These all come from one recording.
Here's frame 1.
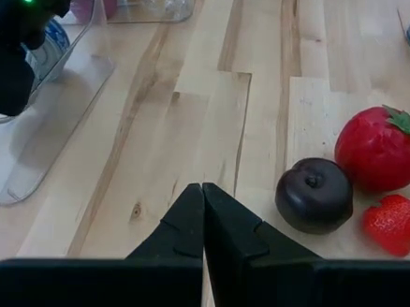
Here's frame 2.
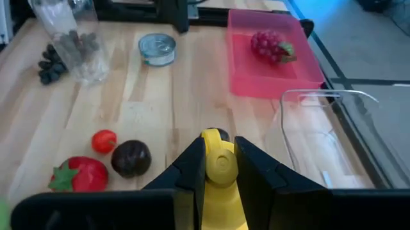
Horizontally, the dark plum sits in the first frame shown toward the right.
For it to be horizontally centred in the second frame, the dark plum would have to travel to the right.
